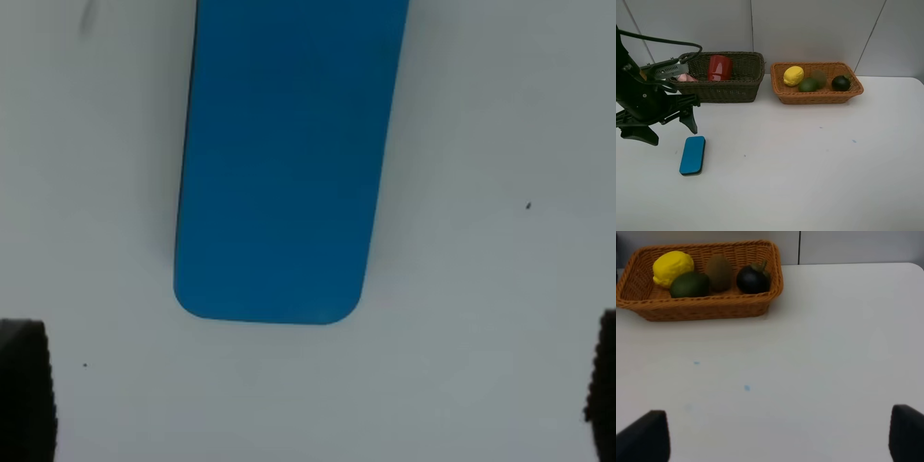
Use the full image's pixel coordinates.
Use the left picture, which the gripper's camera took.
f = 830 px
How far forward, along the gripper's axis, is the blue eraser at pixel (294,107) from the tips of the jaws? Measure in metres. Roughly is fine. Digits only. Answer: 0.08
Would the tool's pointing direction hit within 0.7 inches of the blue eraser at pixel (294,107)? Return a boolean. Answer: true
